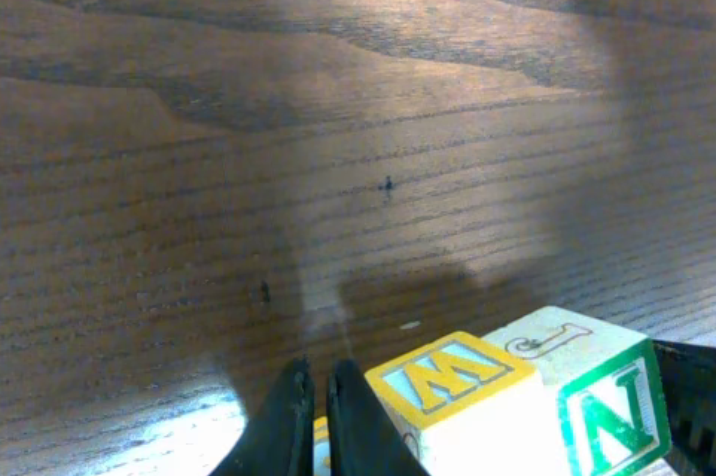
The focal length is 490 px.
How much left-right adjustment before the fingers are lined up with the yellow-faced block at 460,393? -> 2.9 cm right
Tool frame: the yellow-faced block at 460,393's up/down offset from the tool axis? -> 0.4 cm down
Distance of the yellow-faced block at 460,393 from the lens? -> 9.8 cm
